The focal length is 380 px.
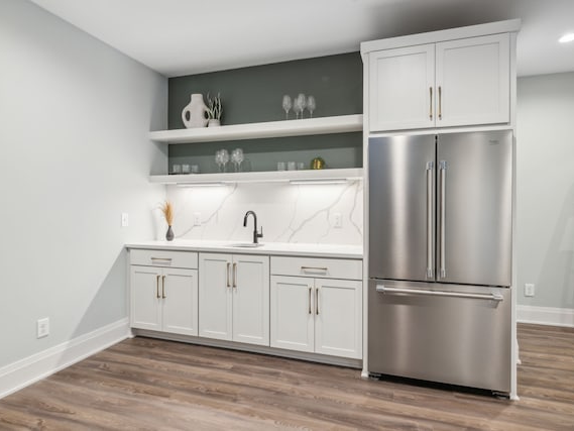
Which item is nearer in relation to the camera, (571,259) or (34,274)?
(34,274)

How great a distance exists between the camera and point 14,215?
249 cm

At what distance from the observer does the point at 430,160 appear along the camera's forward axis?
8.35ft

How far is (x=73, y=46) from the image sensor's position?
2.94 metres

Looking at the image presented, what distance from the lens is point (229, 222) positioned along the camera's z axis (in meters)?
3.83

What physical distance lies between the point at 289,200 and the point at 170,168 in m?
1.43

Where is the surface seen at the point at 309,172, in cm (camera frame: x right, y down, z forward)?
(19, -37, 329)

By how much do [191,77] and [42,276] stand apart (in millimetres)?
2428

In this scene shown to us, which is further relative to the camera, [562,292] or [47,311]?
[562,292]

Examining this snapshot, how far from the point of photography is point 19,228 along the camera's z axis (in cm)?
252

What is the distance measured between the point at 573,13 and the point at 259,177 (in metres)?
2.64

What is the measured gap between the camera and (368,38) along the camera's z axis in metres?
3.19

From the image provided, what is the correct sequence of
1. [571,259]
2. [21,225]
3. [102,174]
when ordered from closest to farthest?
[21,225] → [102,174] → [571,259]

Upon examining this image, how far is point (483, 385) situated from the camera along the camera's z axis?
247 cm

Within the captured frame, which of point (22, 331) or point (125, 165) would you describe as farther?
point (125, 165)

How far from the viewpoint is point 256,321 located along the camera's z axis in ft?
10.2

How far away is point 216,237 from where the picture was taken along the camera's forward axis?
3.88 metres

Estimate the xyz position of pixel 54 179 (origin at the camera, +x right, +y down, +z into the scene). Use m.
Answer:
(-1.71, -0.27, 2.78)

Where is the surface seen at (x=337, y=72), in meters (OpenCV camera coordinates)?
(0.46, -1.32, 3.51)

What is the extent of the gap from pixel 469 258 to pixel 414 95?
117cm

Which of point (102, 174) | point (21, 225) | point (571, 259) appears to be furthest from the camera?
point (571, 259)

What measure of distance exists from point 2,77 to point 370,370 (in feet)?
10.3

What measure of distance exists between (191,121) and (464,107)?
249cm
